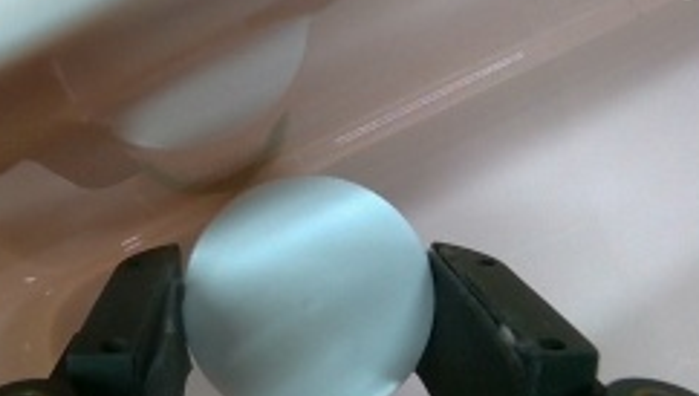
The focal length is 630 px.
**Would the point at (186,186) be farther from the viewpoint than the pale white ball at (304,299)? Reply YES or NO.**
YES

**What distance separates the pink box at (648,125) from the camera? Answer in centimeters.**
approx. 16.9 centimeters

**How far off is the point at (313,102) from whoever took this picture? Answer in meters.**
approx. 0.156 meters

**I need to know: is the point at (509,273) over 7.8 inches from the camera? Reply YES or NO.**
NO

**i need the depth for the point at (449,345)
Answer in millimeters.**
approx. 94 millimeters

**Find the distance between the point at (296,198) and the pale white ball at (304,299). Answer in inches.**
approx. 0.6 inches

